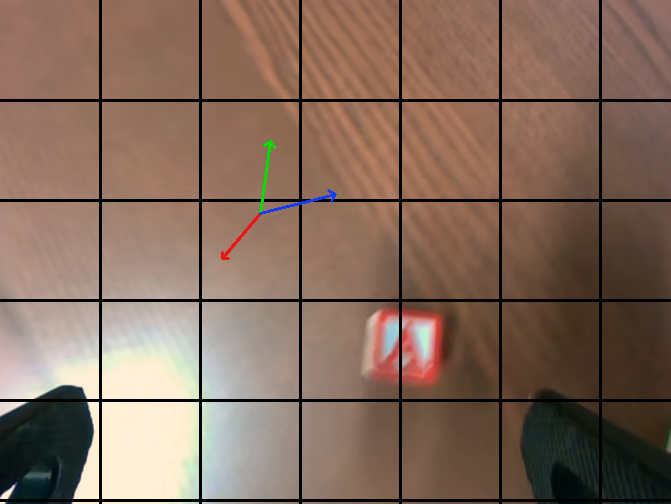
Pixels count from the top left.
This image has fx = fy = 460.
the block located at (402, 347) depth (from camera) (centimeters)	21
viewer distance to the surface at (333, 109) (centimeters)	27
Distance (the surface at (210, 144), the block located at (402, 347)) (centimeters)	16
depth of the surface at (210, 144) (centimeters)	26
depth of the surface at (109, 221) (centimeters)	25
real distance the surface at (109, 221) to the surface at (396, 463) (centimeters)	20
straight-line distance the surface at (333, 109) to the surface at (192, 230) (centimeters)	11
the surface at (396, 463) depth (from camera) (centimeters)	23
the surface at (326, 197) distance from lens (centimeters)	26
